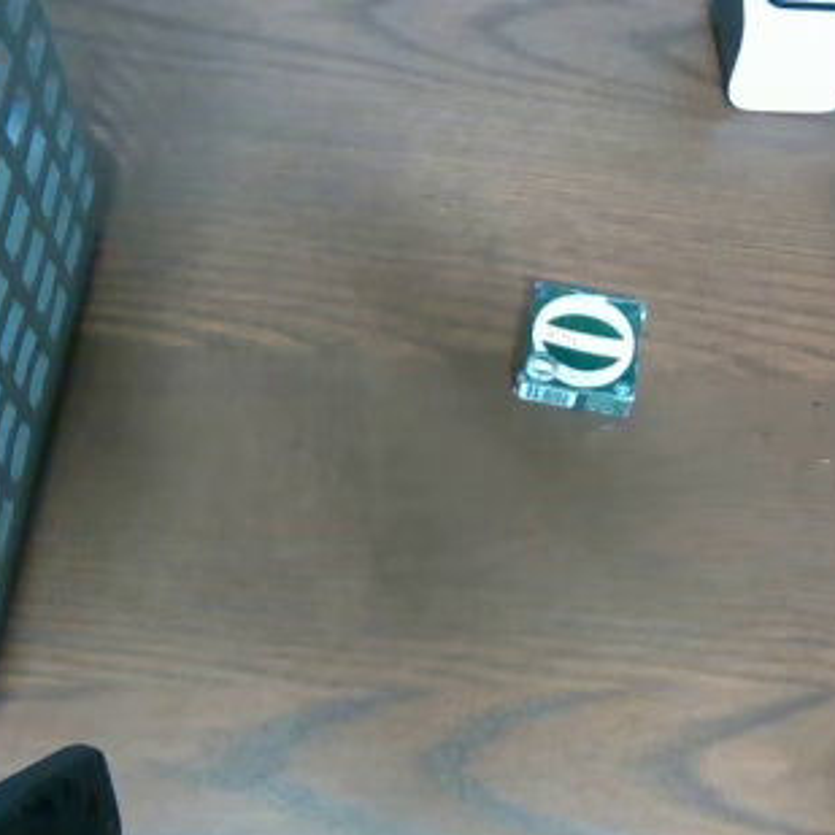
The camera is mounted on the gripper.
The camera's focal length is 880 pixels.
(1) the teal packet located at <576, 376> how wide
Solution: approximately 6.1 cm
